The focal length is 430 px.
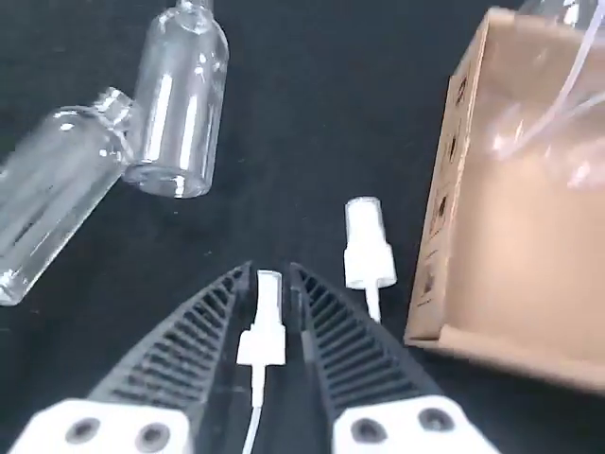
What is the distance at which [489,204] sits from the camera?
21.5 centimetres

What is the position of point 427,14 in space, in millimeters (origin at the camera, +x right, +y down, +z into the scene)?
(73, -117, 243)

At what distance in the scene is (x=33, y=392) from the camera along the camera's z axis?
19.5 cm

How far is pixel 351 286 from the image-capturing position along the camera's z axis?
0.651 ft

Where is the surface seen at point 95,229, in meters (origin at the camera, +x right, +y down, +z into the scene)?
(-0.100, 0.003, 0.214)

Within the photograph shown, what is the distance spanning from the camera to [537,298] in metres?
0.20

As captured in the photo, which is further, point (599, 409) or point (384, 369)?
point (599, 409)

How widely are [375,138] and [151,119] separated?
4.35 inches

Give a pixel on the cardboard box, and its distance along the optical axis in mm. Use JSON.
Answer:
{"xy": [451, 203], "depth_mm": 167}

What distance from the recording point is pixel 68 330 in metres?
0.20

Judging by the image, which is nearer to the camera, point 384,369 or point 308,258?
point 384,369

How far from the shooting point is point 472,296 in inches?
8.00

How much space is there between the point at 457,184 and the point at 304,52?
0.12m

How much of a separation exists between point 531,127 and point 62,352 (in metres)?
0.25

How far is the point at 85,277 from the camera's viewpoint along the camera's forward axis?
20.7 centimetres

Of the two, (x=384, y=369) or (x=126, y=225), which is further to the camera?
(x=126, y=225)

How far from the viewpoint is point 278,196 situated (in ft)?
0.71

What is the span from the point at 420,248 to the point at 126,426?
6.26 inches
